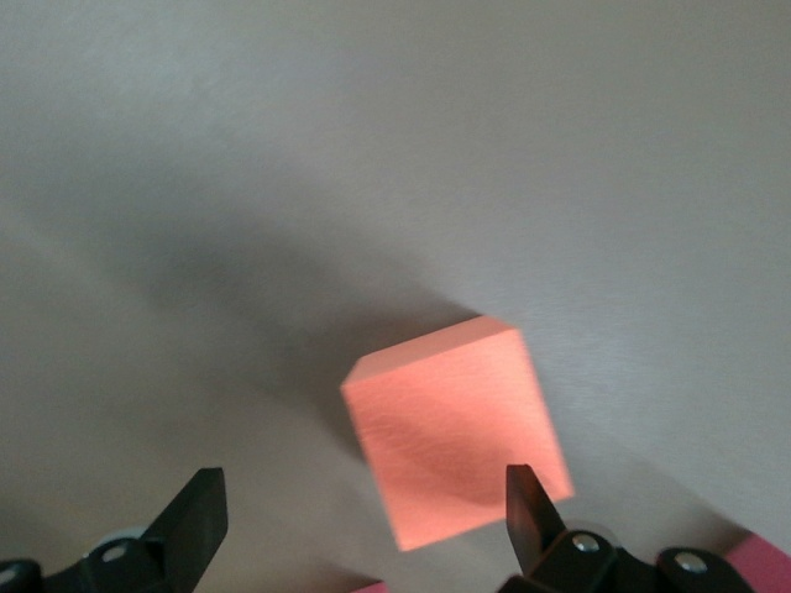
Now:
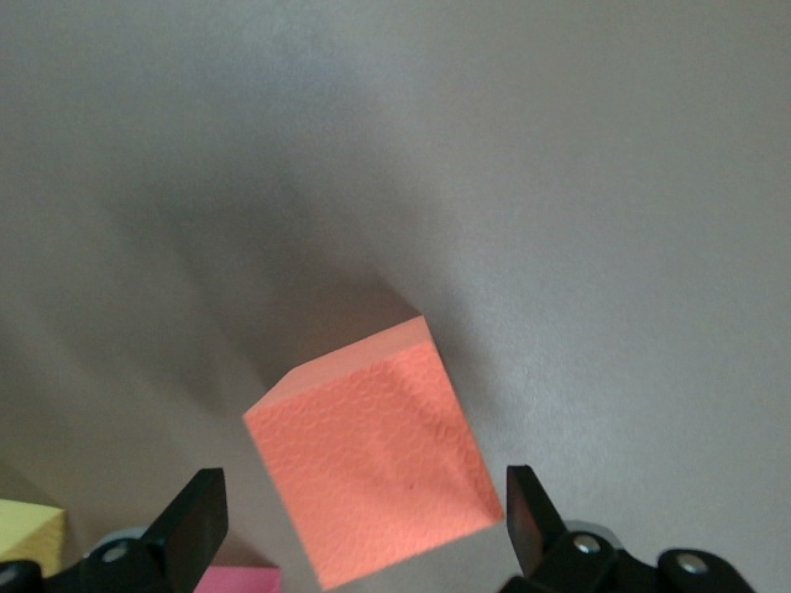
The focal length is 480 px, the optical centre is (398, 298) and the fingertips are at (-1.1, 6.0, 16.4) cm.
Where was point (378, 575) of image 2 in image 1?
[463, 536]
